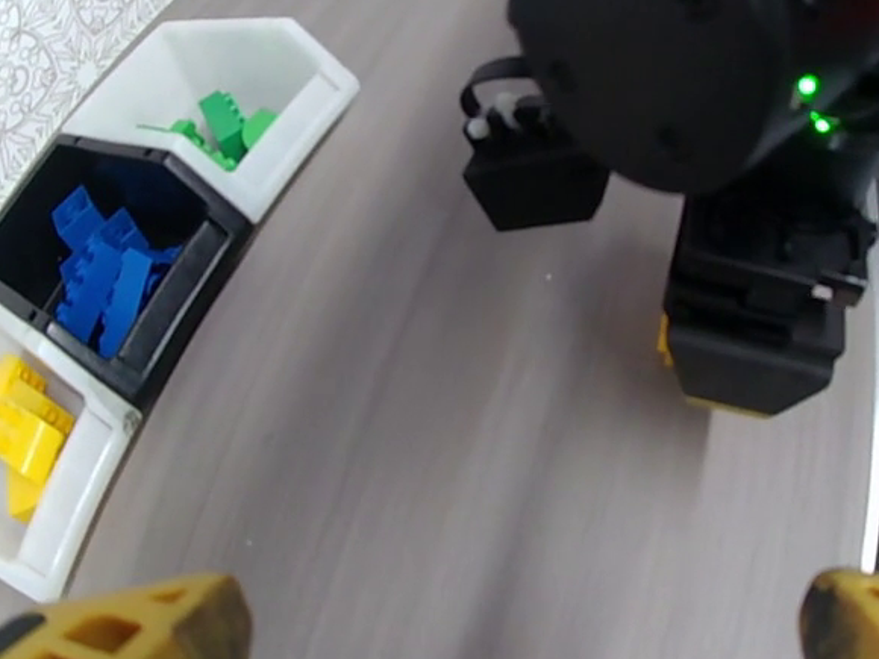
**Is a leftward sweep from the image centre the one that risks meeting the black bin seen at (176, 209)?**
yes

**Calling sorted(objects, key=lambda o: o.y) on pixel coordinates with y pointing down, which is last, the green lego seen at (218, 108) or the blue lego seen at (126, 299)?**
the blue lego

